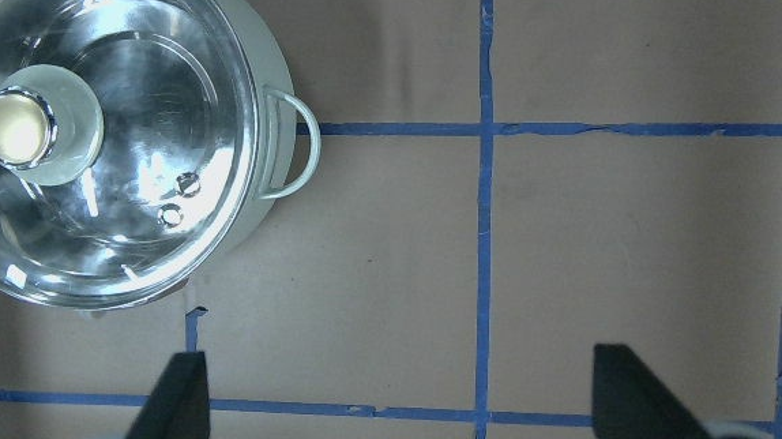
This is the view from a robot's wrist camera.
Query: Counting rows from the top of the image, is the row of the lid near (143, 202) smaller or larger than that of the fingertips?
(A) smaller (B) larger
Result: (A)
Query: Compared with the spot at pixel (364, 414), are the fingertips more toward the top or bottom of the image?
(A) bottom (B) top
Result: (B)
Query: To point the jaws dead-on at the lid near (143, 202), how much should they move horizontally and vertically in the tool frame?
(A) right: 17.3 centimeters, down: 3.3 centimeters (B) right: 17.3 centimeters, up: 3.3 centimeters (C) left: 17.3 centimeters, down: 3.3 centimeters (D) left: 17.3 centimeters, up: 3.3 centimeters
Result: (C)
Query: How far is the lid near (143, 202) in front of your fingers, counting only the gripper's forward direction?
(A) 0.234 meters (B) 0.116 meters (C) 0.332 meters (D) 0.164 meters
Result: (C)
